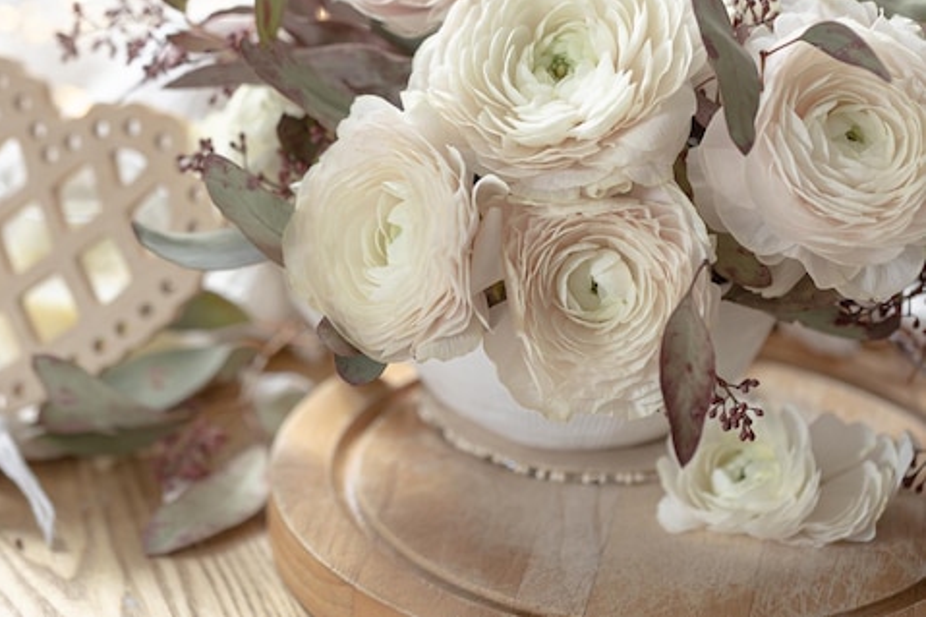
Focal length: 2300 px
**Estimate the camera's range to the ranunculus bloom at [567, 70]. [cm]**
64.8 cm

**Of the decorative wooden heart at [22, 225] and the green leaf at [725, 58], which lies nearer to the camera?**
the green leaf

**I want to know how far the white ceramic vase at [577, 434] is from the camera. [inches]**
29.8 in

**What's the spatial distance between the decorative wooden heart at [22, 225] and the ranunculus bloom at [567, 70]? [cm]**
28.4 cm

